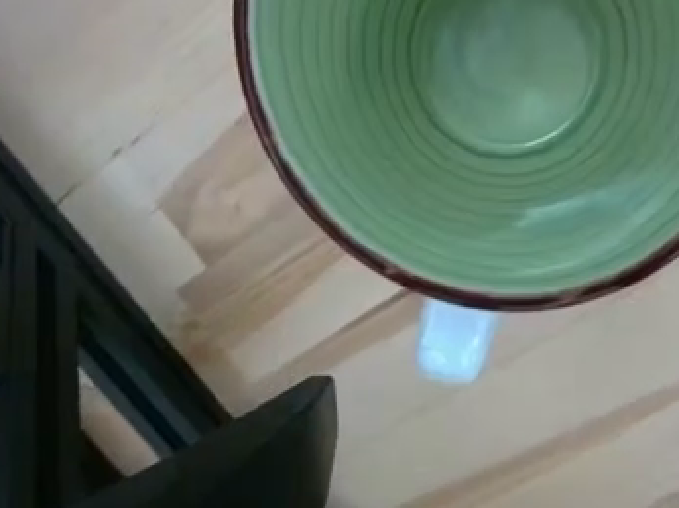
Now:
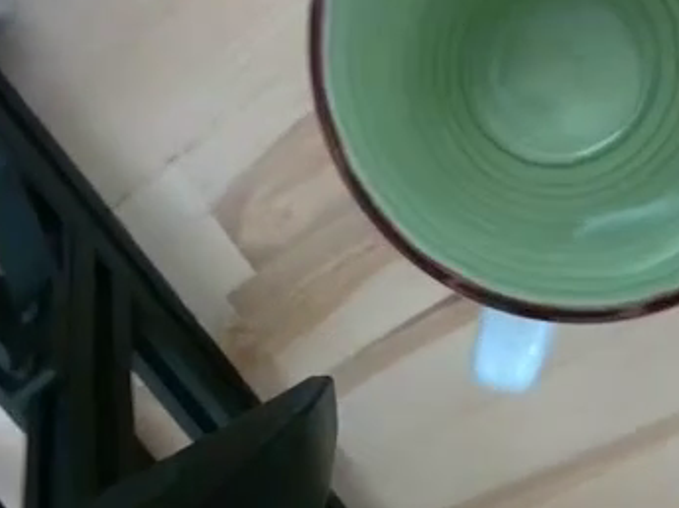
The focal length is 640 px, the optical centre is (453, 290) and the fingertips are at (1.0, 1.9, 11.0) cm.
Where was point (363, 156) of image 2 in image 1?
[301, 153]
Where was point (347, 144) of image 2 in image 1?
[282, 142]
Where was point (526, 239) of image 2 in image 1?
[468, 227]
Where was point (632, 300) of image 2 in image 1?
[572, 286]
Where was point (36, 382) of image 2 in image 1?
out of view
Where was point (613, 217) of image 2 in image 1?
[561, 205]
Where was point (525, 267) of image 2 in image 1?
[472, 258]
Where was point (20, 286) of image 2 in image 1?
out of view
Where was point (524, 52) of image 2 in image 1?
[477, 44]
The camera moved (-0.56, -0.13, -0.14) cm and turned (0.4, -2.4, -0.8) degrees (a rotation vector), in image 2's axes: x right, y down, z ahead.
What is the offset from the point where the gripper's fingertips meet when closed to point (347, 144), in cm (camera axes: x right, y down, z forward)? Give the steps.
Match in image 1: (282, 142)
Lens distortion: small
With the camera's turn undone = (282, 142) rotated by (-0.4, 2.4, 0.8) degrees = (313, 146)
Parallax in x = 313 - 347 = -34 px
Pixels from centre = 313 - 453 = -140 px
Depth = (focal length × move right - pixels from centre × move ahead) / parallax = (640 × (-0.56) - (-140) × (-0.14)) / (-34) = (-358.4 - 19.6) / (-34) = -378 / (-34) = 11.1 cm
Right of the camera = (x - centre x) × depth / focal length = (347 - 453) × 11.1 / 640 = -1.8 cm
Down from the camera = (y - centre y) × depth / focal length = (144 - 290) × 11.1 / 640 = -2.5 cm
From the fingertips = (right, down, depth) - fingertips = (-1.8, -2.5, 11.1) - (1.0, 1.9, 11.0) = (-2.8, -4.4, 0.1) cm
Between the fingers? no
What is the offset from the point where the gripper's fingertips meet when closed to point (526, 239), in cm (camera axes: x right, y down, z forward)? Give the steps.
Match in image 1: (468, 227)
Lens distortion: small
With the camera's turn undone = (468, 227) rotated by (-0.4, 2.4, 0.8) degrees = (496, 232)
Parallax in x = 496 - 526 = -30 px
Pixels from centre = 496 - 453 = 43 px
Depth = (focal length × move right - pixels from centre × move ahead) / parallax = (640 × (-0.56) - 43 × (-0.14)) / (-30) = (-358.4 - (-6.02)) / (-30) = -352.38 / (-30) = 11.7 cm
Right of the camera = (x - centre x) × depth / focal length = (526 - 453) × 11.7 / 640 = 1.3 cm
Down from the camera = (y - centre y) × depth / focal length = (239 - 290) × 11.7 / 640 = -0.9 cm
From the fingertips = (right, down, depth) - fingertips = (1.3, -0.9, 11.7) - (1.0, 1.9, 11.0) = (0.3, -2.8, 0.7) cm
Between the fingers? no
